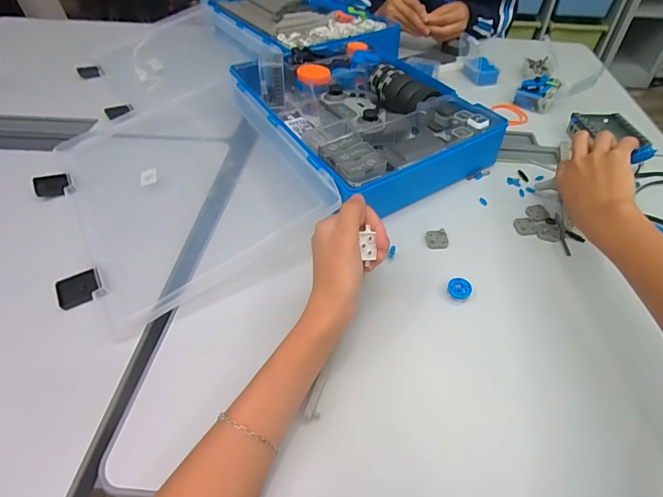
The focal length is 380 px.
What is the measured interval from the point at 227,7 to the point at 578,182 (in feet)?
2.568

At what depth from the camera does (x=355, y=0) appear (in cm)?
86.2

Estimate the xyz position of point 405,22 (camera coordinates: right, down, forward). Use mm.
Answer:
(156, -466, 777)

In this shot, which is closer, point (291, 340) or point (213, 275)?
point (291, 340)

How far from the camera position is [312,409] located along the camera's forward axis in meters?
0.322

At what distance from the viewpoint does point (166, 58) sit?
0.769m

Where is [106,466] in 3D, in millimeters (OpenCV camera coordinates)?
(-168, 166, 312)

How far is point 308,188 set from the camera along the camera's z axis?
0.450 meters

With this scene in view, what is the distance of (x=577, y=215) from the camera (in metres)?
0.378

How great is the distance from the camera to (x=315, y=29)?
2.366ft

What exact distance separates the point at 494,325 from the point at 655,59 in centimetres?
236.3

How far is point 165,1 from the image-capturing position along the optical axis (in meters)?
1.768

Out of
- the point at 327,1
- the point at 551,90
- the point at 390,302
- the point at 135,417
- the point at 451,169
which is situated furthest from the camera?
the point at 327,1

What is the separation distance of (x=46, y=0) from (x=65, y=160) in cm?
154.4

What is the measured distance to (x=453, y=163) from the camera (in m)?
0.492

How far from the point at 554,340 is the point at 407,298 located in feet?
0.491

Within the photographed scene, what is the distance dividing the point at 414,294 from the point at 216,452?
233 mm

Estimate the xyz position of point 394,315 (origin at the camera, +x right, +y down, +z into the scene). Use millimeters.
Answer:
(67, 69, 390)

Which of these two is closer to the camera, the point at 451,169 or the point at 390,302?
the point at 390,302

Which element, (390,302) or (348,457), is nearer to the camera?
(348,457)

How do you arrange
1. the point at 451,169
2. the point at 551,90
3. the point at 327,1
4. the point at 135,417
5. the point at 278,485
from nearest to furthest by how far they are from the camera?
the point at 278,485 < the point at 135,417 < the point at 451,169 < the point at 551,90 < the point at 327,1

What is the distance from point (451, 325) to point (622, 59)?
2.420 meters

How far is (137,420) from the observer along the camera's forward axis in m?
0.335
